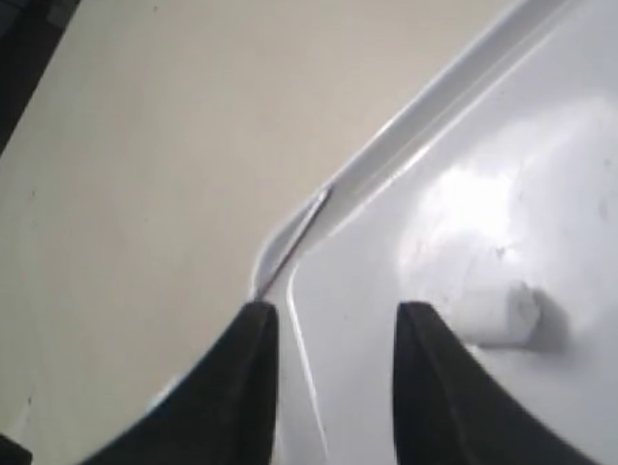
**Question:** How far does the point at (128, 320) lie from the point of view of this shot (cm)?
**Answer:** 41.3 centimetres

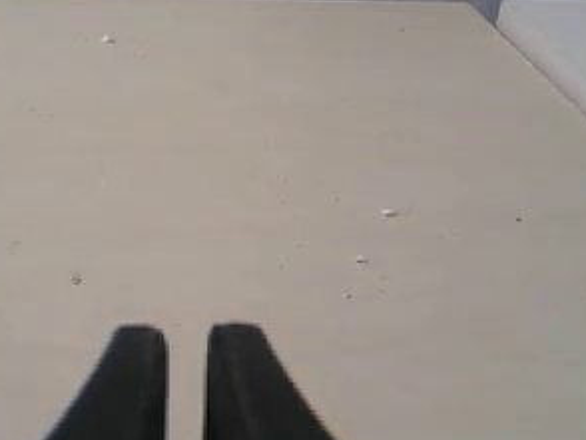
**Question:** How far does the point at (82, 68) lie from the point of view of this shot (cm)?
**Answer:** 59.7 centimetres

